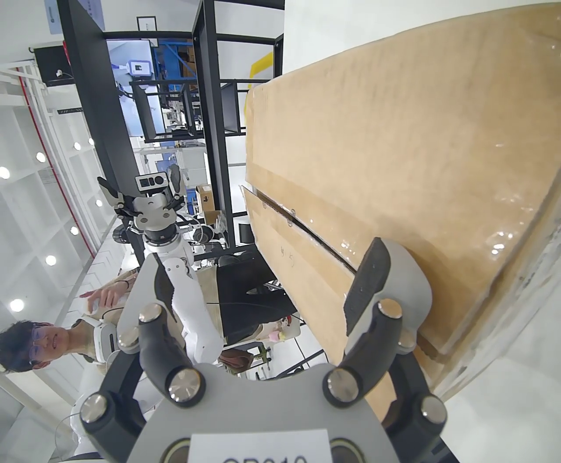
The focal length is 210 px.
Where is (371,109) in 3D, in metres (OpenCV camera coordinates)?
(0.045, -0.055, 0.095)

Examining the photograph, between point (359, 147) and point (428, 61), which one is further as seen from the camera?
point (359, 147)

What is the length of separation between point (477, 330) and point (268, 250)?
0.222m

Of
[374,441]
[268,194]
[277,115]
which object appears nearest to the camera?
[374,441]

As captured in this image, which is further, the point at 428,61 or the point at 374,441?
the point at 428,61

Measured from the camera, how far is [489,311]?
65 mm

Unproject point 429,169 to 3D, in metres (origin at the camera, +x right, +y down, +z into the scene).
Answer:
(0.057, -0.022, 0.076)

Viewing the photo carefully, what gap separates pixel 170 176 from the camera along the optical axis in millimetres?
379

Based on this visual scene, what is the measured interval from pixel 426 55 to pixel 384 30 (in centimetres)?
26.0

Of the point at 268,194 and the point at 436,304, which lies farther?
the point at 268,194

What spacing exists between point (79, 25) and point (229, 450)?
82.8 centimetres

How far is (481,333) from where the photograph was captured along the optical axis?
0.231 ft

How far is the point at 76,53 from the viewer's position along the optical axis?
0.451 meters

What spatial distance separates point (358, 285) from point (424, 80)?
82 millimetres

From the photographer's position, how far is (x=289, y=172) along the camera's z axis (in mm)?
184

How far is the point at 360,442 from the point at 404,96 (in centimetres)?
11.1

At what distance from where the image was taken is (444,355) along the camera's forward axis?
0.261ft

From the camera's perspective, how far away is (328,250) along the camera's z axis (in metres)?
0.153

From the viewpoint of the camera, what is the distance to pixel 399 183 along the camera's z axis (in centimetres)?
8.9

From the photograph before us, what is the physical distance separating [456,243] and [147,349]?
10.9cm

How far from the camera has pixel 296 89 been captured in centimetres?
15.0

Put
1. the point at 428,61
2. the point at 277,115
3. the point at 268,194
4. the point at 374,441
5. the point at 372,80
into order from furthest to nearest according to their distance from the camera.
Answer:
the point at 268,194 > the point at 277,115 > the point at 372,80 > the point at 428,61 > the point at 374,441

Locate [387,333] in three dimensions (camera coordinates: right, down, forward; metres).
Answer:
(0.036, 0.033, 0.067)
